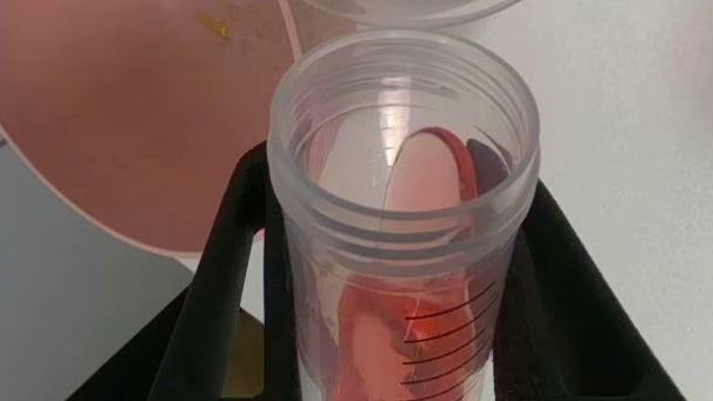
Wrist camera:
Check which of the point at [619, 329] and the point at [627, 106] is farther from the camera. The point at [627, 106]
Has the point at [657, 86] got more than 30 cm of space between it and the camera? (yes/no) No
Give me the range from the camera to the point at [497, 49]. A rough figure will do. 24 cm
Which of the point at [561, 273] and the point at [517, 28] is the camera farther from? The point at [517, 28]
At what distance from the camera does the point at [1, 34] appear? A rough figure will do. 26 cm
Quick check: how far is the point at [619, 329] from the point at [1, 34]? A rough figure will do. 25 cm
